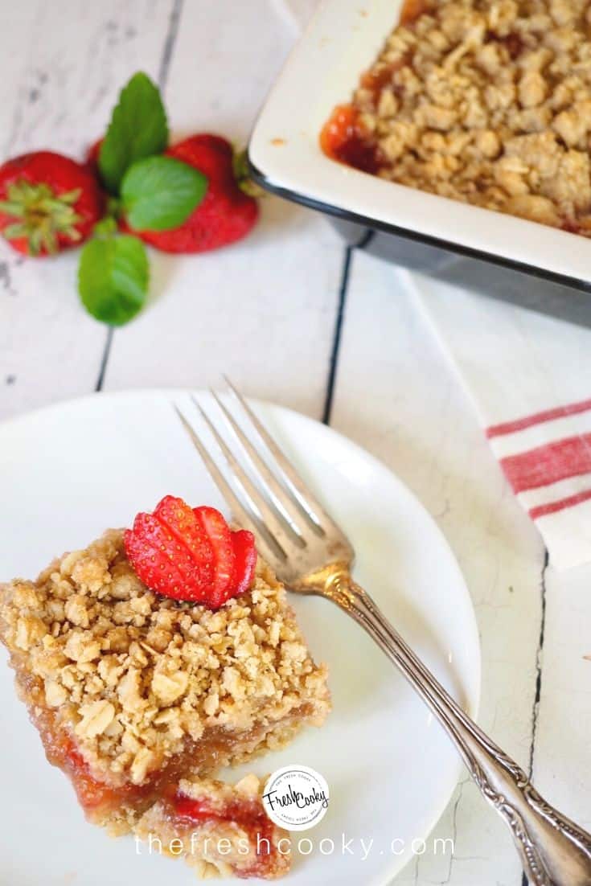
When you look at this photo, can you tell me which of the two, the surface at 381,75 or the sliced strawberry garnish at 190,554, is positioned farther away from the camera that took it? I think the surface at 381,75.
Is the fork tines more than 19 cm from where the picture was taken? yep
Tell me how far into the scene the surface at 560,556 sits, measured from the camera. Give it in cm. Close to 44.2 cm.
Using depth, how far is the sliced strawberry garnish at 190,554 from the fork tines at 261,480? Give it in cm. That's roughly 5.2 cm.
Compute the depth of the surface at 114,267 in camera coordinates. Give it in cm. Estimated at 49.5 cm.
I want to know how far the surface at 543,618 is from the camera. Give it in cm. Roughly 43.9 cm.
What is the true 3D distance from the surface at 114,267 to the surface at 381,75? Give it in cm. It's about 10.0 cm.
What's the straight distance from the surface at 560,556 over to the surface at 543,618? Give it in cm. Roughly 1.8 cm in a straight line.
